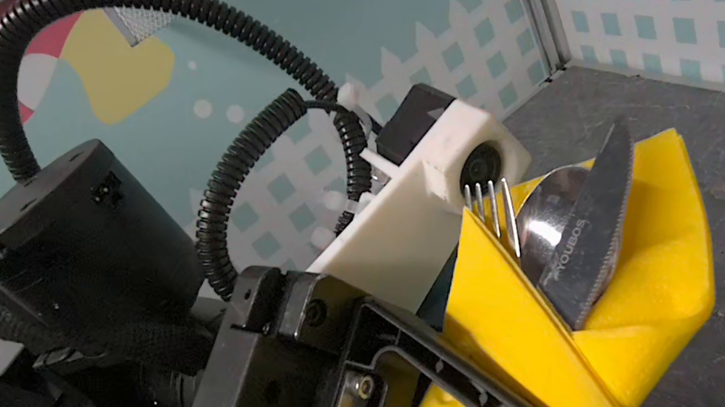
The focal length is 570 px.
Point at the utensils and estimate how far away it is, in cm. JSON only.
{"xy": [573, 246], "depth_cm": 15.9}
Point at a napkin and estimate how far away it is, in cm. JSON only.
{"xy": [522, 331], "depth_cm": 15.7}
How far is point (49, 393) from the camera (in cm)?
24.0
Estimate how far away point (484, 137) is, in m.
0.189
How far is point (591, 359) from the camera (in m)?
0.146
